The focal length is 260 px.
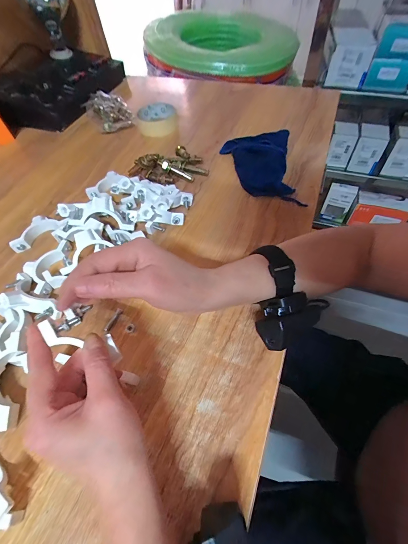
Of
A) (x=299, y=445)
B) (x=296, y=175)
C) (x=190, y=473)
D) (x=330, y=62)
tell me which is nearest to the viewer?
(x=190, y=473)

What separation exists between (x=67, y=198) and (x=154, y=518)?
0.46 m

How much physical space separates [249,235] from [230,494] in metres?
0.29

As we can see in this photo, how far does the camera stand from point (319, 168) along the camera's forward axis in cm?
44.4

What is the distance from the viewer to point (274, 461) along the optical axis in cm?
83.3

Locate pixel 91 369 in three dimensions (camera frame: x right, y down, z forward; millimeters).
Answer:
(-79, 69, 183)

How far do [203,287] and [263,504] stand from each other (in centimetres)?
42.2

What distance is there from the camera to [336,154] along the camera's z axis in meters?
0.78

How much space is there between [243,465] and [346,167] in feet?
2.79

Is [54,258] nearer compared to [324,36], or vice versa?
[54,258]

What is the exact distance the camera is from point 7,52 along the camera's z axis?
0.66 m

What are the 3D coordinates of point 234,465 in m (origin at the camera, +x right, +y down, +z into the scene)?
(0.027, 0.168, 0.224)

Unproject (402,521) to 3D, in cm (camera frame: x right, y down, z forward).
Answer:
(21.1, 26.5, 27.5)

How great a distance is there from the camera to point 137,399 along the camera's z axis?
25.7cm

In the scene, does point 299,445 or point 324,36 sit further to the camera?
point 299,445

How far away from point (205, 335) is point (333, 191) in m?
0.81

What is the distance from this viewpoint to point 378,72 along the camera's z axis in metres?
0.62

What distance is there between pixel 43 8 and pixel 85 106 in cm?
27.3

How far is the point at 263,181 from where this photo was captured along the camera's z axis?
1.356 feet

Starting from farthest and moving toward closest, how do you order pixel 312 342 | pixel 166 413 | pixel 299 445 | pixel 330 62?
1. pixel 299 445
2. pixel 330 62
3. pixel 312 342
4. pixel 166 413

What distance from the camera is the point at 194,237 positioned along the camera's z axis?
0.38 metres

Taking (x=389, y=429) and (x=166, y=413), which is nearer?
(x=166, y=413)

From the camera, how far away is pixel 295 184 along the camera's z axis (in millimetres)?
443
